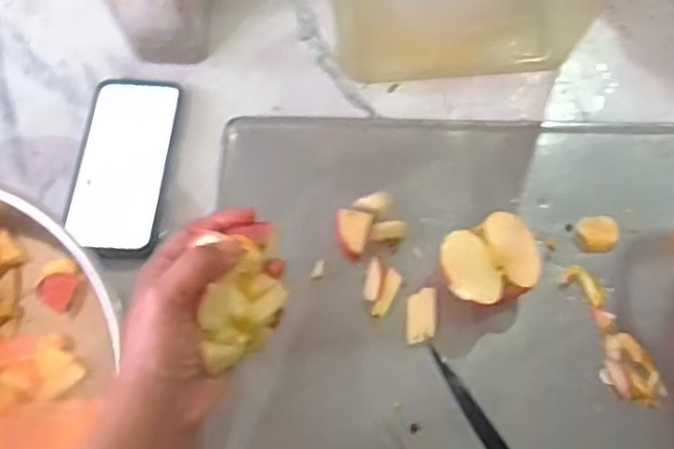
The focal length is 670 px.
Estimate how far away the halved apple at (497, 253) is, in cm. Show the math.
Opposite edges: (444, 281), (535, 239)
True size across the view ≈ 8.4 cm
Size in pixels = √((535 − 444)² + (281 − 239)²) = 100 px
Depth = focal length × true size / size in pixels = 670 × 8.4 / 100 = 56.3 cm
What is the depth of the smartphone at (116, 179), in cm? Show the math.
Opposite edges: (137, 80), (105, 257)
True size across the view ≈ 16.2 cm
Size in pixels = √((137 − 105)² + (257 − 80)²) = 180 px
Depth = focal length × true size / size in pixels = 670 × 16.2 / 180 = 60.3 cm
